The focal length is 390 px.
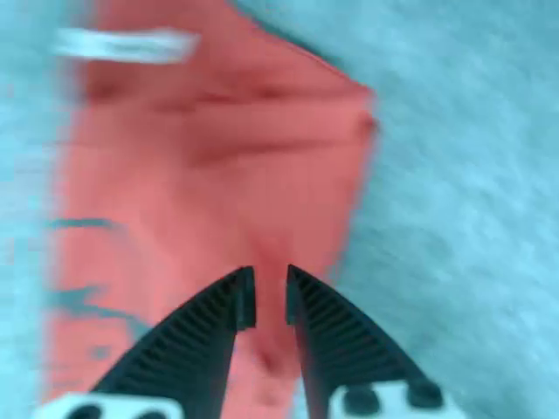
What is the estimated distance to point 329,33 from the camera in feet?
0.50

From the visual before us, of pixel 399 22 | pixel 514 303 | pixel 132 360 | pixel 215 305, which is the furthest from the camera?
pixel 514 303

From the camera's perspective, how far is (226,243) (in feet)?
0.57

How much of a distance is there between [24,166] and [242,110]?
3.98 inches

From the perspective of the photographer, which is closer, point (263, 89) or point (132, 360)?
point (132, 360)

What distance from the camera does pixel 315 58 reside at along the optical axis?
152mm

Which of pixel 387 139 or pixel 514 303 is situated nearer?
pixel 387 139

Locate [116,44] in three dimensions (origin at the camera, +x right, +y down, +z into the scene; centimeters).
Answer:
(-6.4, -6.5, 15.6)

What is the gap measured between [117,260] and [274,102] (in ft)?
0.34

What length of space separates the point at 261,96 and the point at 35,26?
0.305ft

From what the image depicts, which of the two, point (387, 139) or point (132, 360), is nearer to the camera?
point (132, 360)

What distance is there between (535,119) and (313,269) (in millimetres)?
109

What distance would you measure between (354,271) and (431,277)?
3.6cm

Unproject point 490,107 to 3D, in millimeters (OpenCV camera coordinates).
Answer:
(84, -40, 157)

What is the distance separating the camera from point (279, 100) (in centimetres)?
15.7

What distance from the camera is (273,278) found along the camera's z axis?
174 mm

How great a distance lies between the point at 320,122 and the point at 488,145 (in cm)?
7.0

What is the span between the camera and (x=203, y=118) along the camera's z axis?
0.532 ft

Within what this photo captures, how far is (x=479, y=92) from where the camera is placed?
156mm

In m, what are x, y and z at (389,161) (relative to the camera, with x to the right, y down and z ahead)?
(0.047, -0.020, 0.166)

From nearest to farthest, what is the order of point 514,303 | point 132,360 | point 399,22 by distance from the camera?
point 132,360 < point 399,22 < point 514,303

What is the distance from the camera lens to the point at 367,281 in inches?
7.30

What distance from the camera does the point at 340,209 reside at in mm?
170
